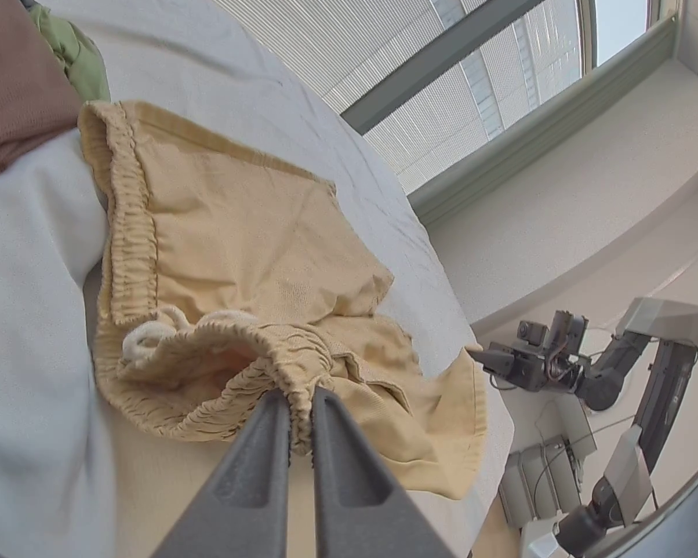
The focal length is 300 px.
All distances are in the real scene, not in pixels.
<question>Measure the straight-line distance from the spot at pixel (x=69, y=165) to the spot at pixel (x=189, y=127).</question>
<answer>About 5.4 inches</answer>
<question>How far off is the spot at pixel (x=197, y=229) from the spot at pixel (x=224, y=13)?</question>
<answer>About 34.4 inches</answer>
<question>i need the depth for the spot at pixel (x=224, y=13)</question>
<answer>About 23.7 inches</answer>
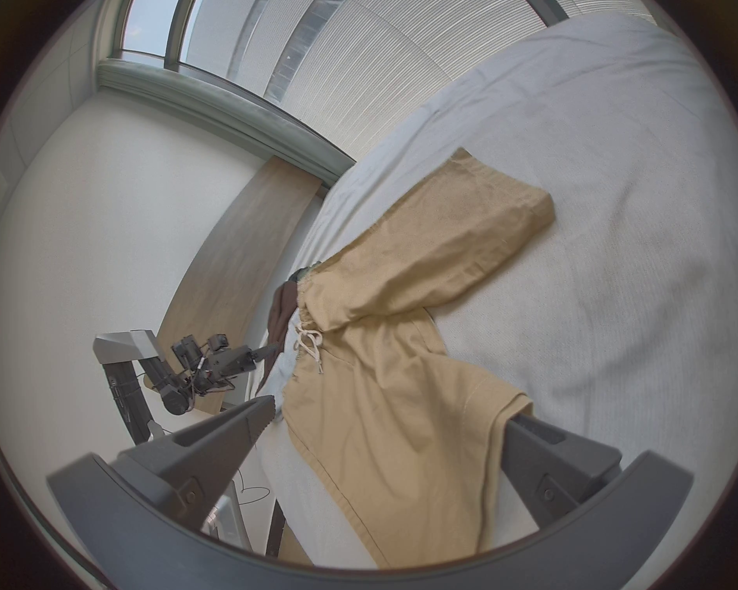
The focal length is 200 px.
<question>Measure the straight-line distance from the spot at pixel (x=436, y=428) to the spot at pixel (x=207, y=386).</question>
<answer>About 17.0 inches</answer>
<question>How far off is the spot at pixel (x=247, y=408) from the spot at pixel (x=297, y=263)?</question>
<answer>About 36.6 inches</answer>
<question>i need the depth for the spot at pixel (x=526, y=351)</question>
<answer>About 4.7 inches</answer>
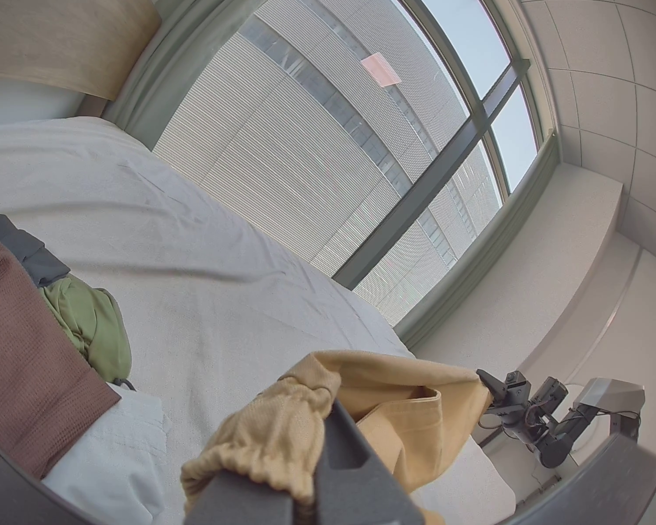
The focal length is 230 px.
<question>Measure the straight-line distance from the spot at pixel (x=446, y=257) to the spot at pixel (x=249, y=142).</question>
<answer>About 65.5 inches</answer>
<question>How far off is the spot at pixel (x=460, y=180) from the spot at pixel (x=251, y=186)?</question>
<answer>About 56.6 inches</answer>
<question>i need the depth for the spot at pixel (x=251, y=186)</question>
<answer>About 41.3 inches</answer>
